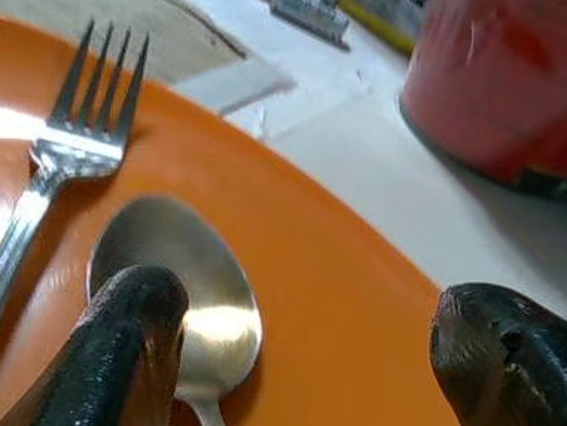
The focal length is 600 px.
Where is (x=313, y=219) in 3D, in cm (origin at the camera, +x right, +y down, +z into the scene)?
(0.9, 0.2, 18.3)

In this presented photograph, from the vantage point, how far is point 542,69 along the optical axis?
236 mm

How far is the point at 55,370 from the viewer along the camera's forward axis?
6.8cm

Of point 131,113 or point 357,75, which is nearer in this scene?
point 131,113

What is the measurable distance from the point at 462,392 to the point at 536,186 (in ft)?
0.649

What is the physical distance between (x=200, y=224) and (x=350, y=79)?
0.172 m

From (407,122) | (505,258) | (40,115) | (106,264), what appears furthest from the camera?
(407,122)

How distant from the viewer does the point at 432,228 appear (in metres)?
0.229

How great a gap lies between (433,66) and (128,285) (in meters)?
0.219

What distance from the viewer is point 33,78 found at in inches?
7.52

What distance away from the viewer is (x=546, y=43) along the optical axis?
231mm

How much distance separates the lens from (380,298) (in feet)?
0.540

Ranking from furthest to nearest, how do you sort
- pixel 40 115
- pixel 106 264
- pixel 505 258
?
pixel 505 258 → pixel 40 115 → pixel 106 264

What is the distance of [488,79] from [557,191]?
0.061 metres

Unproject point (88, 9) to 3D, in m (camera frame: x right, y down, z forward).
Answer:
(-0.085, -0.088, 0.265)

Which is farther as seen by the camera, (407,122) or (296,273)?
(407,122)

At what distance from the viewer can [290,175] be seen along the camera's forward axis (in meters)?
0.196

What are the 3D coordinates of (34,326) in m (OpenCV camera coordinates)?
(-0.054, 0.025, 0.126)

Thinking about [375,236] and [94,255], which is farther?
[375,236]

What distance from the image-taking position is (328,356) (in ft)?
0.482

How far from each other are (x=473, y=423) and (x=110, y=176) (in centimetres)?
12.5

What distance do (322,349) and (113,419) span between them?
0.092m

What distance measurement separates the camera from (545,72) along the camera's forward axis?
236mm
